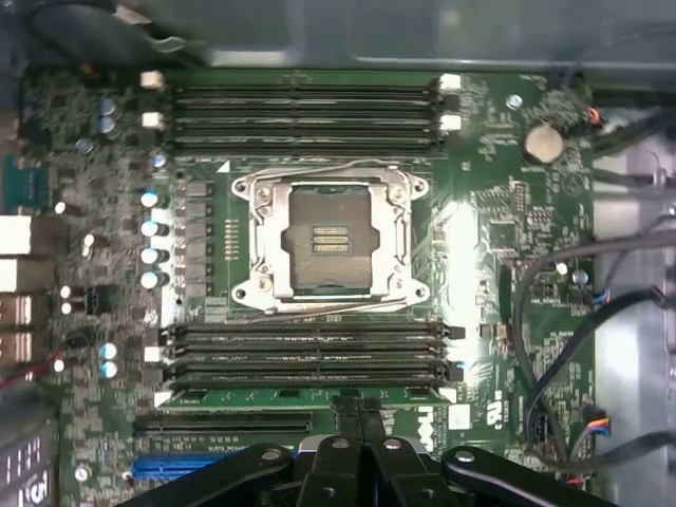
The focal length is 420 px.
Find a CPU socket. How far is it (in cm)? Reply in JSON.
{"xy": [330, 227], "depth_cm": 21.7}
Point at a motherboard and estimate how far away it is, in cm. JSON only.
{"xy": [282, 243], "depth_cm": 21.4}
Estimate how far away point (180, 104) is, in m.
0.214
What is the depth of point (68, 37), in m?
0.187
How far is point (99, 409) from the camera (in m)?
0.215
